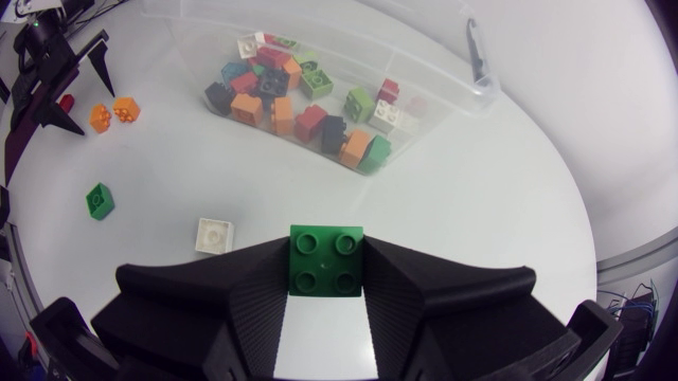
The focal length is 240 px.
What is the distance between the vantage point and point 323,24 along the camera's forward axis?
0.347ft

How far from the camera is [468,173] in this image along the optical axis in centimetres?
30.5

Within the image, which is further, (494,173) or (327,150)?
(494,173)

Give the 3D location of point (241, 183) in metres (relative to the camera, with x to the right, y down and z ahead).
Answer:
(-0.095, 0.006, 0.247)

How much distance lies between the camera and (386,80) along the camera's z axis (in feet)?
0.45

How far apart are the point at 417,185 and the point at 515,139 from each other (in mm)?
283

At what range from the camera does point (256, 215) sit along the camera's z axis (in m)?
0.24

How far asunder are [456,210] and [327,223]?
0.17 metres

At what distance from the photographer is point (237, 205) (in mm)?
237

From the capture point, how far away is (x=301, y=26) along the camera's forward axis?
110 mm

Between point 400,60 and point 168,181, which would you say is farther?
point 168,181

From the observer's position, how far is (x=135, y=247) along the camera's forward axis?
19.5cm

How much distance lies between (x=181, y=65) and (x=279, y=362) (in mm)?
427

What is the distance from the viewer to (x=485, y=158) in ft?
1.06

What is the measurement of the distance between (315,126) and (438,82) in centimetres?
13.2

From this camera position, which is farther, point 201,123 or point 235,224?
point 201,123

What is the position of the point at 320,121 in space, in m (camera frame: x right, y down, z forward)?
(-0.008, -0.051, 0.209)

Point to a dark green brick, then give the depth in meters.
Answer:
[325, 259], 0.094 meters
